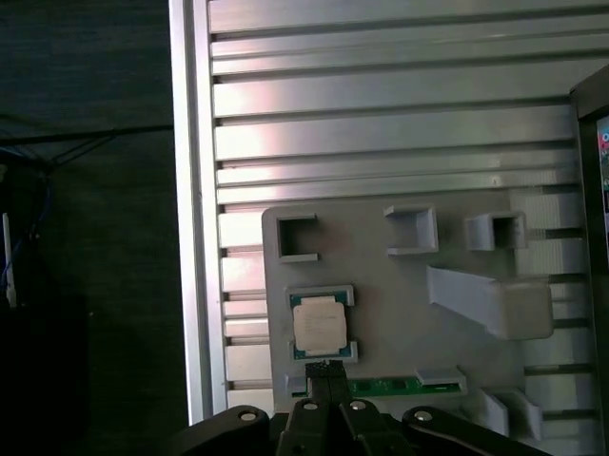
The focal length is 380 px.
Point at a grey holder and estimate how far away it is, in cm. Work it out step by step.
Pixel: (512, 309)
Edge pixels: (486, 331), (492, 278)
Apparent size = sqrt((492 - 486)^2 + (331 - 278)^2) = 53 px
Actual size: about 2.8 cm
Distance from the camera = focal length * actual size / apparent size = 380 * 2.8 / 53 = 20.1 cm
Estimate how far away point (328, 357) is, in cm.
31.6
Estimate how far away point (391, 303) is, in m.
0.328
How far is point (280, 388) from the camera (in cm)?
32.8
